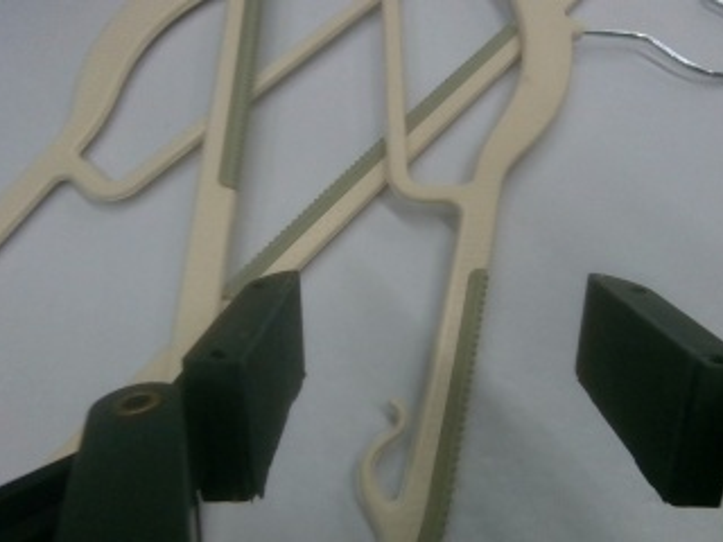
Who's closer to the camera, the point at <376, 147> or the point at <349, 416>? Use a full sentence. Looking at the point at <376, 147> and the point at <349, 416>, what sits nearer the lens is the point at <349, 416>.
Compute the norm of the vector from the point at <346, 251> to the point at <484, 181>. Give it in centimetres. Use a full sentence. The point at <484, 181> lies at a distance from the point at <346, 251> of about 5.3 cm.
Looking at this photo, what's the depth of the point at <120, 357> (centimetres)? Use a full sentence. Relative to the camera, the point at <120, 357> sits at a depth of 14.3 cm.
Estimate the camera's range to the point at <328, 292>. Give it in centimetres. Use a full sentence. In this image, the depth of the point at <328, 292> is roughly 15.1 cm.
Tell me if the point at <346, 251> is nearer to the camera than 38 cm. yep
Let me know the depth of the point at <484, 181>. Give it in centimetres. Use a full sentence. The camera is separated from the point at <484, 181> by 16.5 cm.
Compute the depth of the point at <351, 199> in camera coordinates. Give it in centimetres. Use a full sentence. The distance between the camera and the point at <351, 199> comes out to 16.3 cm.
